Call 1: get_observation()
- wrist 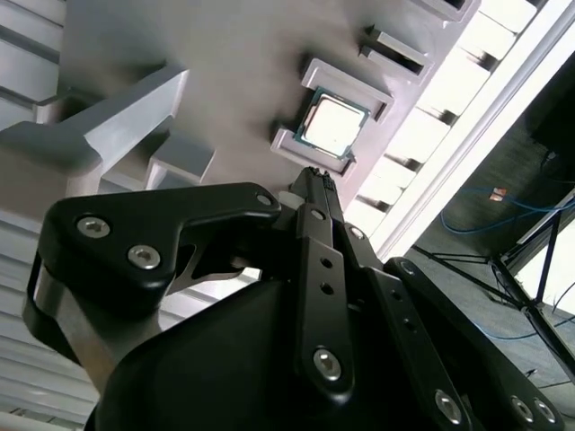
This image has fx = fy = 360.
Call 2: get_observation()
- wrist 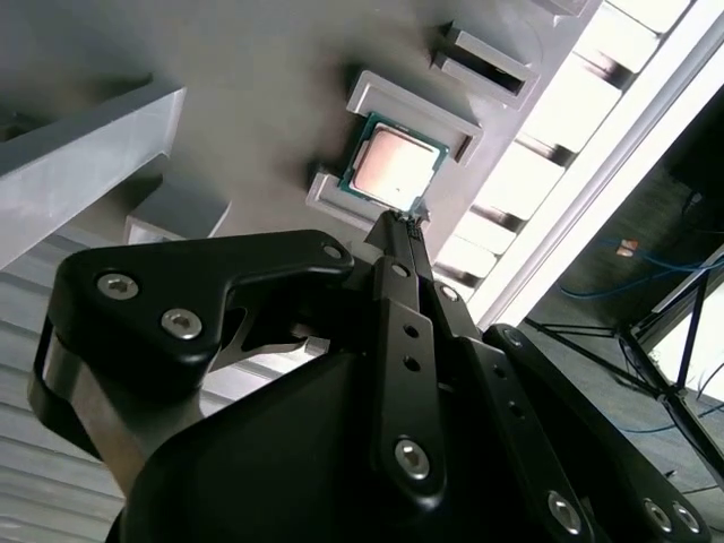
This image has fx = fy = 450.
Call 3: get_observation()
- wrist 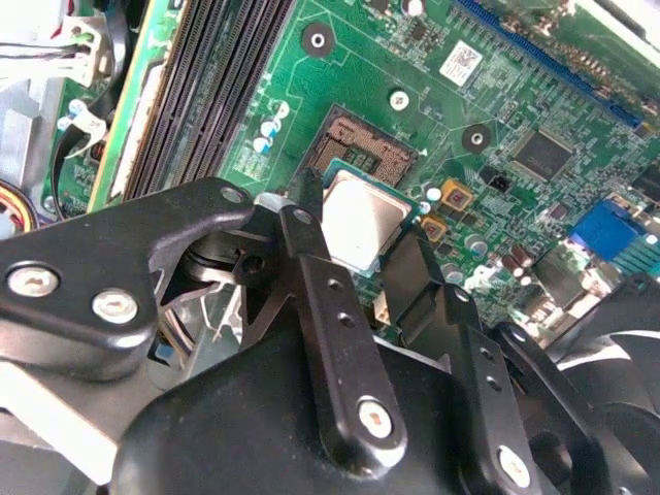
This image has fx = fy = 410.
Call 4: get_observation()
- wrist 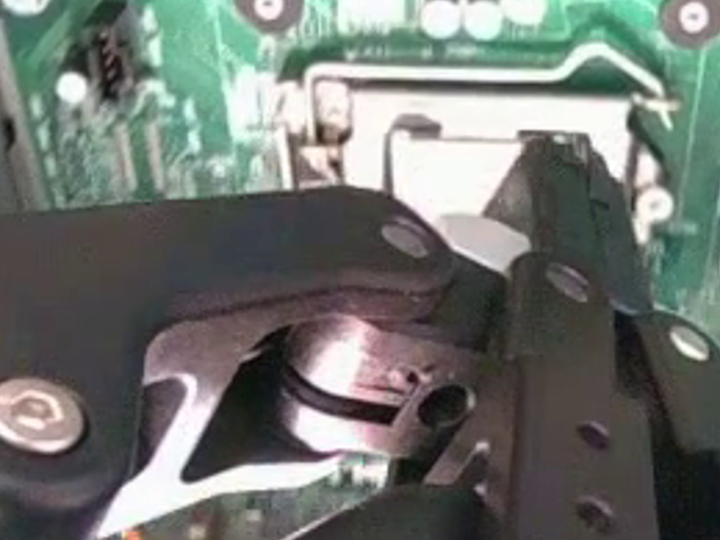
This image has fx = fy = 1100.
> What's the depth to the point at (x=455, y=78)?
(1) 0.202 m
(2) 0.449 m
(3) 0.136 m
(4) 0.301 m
1
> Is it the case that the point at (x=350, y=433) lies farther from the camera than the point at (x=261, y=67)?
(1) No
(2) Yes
1
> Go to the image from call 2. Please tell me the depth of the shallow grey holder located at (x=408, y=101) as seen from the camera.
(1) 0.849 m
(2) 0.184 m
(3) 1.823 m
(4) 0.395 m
2
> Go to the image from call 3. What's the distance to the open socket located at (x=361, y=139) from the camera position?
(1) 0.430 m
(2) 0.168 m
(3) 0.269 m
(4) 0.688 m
2
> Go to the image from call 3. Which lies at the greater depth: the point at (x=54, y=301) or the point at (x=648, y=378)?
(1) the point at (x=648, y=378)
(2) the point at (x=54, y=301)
1
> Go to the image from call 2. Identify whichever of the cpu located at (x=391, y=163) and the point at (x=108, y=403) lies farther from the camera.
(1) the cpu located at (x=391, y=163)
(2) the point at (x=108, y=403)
1
